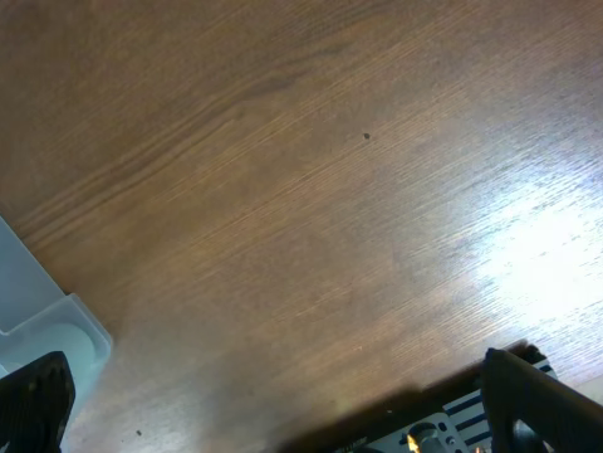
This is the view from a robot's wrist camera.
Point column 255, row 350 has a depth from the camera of 39 centimeters.
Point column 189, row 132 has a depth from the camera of 34 centimeters.
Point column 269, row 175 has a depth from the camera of 35 centimeters.
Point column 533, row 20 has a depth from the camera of 33 centimeters.
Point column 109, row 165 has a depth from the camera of 35 centimeters.
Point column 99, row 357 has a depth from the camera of 38 centimeters.
